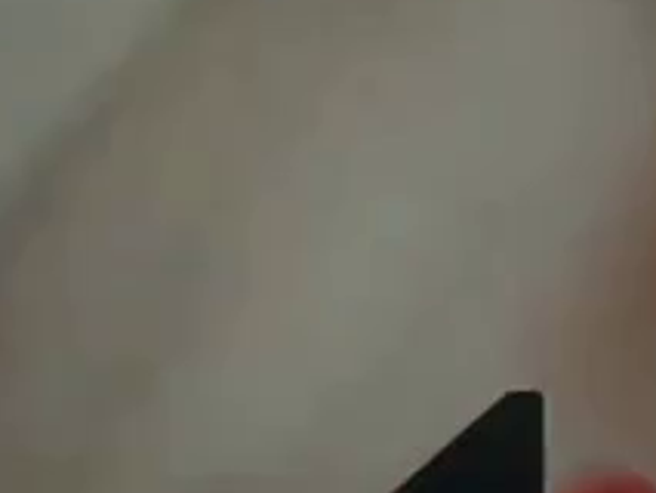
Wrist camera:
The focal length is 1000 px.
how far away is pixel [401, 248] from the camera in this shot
195 millimeters
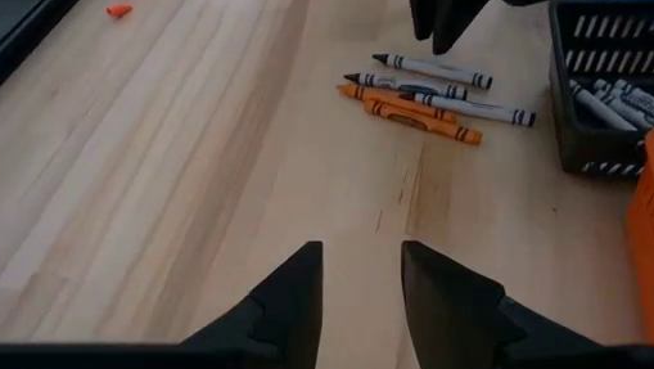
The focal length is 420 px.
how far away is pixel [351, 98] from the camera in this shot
314 millimeters
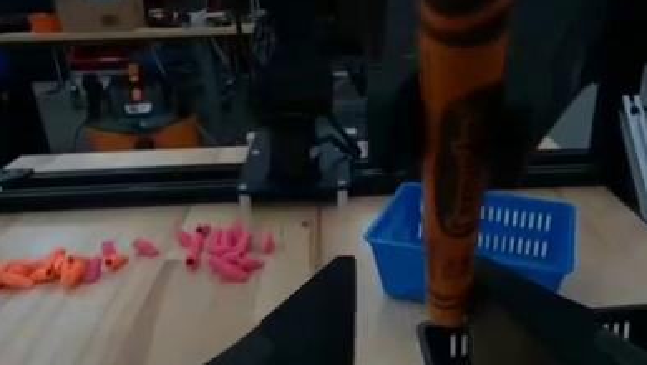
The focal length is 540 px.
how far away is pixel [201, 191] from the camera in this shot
618 millimeters
